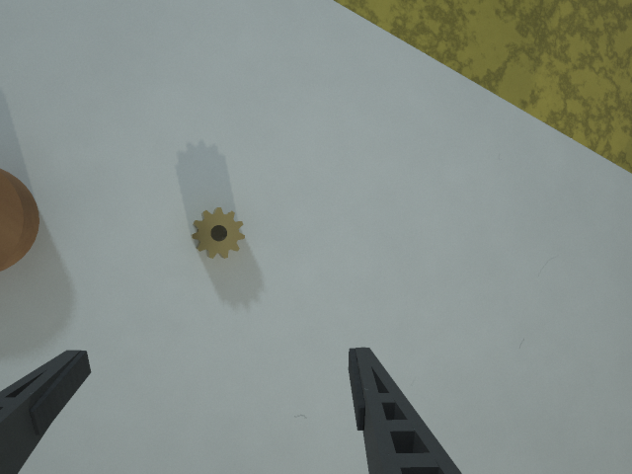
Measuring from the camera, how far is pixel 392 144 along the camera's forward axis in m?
0.253

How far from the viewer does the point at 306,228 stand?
0.773ft

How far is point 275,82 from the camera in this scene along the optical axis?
23.0cm

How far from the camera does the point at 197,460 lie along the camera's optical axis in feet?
0.710

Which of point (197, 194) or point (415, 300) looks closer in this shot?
point (197, 194)

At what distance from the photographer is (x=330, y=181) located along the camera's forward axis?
0.240m

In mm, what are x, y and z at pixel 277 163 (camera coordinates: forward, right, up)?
(230, -21, 41)

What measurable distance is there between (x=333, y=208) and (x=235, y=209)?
5.6 centimetres

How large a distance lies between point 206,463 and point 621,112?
6.058 feet

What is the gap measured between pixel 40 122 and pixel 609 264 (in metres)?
0.378

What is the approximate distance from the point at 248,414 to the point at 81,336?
94mm

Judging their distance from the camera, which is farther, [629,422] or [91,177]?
[629,422]

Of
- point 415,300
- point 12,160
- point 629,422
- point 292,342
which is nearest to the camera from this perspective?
point 12,160

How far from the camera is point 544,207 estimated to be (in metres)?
0.292

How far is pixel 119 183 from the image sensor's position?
0.205m

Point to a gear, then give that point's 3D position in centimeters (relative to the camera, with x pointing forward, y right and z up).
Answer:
(228,232), at (20.6, -4.3, 0.2)

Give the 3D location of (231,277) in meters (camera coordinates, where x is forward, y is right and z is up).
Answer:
(0.222, -0.045, -0.022)

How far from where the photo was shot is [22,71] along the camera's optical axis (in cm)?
19.2
